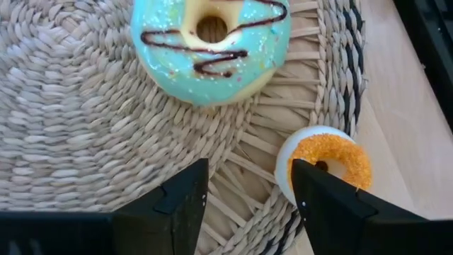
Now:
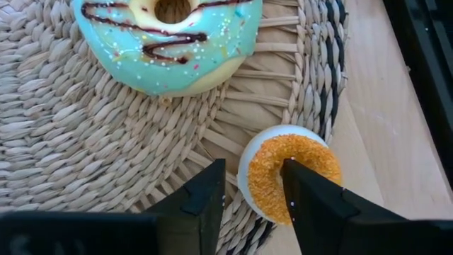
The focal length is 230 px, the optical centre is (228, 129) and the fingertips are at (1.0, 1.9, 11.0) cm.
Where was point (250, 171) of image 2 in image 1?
[289, 168]
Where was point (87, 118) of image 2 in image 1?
[139, 128]
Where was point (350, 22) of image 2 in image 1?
[366, 28]
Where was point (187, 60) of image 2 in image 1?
[231, 74]
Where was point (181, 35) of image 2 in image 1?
[225, 52]
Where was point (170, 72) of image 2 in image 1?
[217, 85]
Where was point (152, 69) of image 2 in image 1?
[202, 84]
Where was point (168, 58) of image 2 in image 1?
[215, 73]
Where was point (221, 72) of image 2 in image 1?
[259, 82]
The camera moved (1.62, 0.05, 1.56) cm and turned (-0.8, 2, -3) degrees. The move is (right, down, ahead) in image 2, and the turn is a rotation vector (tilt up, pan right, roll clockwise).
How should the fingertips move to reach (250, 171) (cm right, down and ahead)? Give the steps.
In image 1: (289, 168)
Lens distortion: small
With the camera's turn undone = (289, 168) rotated by (0.8, -2, 3) degrees = (278, 167)
Shift in x = 278 - 250 = 28 px
Pixels from centre = 278 - 228 = 50 px
Depth = (focal length * move right - pixels from centre * move ahead) / shift = (230 * 1.62 - 50 * 1.56) / 28 = (372.6 - 78) / 28 = 294.6 / 28 = 10.5 cm
Right of the camera = (x - centre x) * depth / focal length = (250 - 228) * 10.5 / 230 = 1.0 cm
Down from the camera = (y - centre y) * depth / focal length = (171 - 129) * 10.5 / 230 = 1.9 cm
From the fingertips = (right, down, depth) - fingertips = (1.0, 1.9, 10.5) - (1.0, 1.9, 11.0) = (0.0, 0.0, -0.5) cm
Would closing now pinch that exact spot? yes
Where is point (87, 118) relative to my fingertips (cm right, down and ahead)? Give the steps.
In image 1: (139, 128)
Lens distortion: small
With the camera's turn undone = (139, 128) rotated by (0.8, -2, 3) degrees = (130, 120)
Shift in x = 130 - 87 = 43 px
Pixels from centre = 130 - 228 = -98 px
Depth = (focal length * move right - pixels from centre * move ahead) / shift = (230 * 1.62 - (-98) * 1.56) / 43 = (372.6 - (-152.88)) / 43 = 525.48 / 43 = 12.2 cm
Right of the camera = (x - centre x) * depth / focal length = (87 - 228) * 12.2 / 230 = -7.5 cm
Down from the camera = (y - centre y) * depth / focal length = (118 - 129) * 12.2 / 230 = -0.6 cm
From the fingertips = (right, down, depth) - fingertips = (-7.5, -0.6, 12.2) - (1.0, 1.9, 11.0) = (-8.5, -2.5, 1.2) cm
Would closing now pinch that exact spot? no
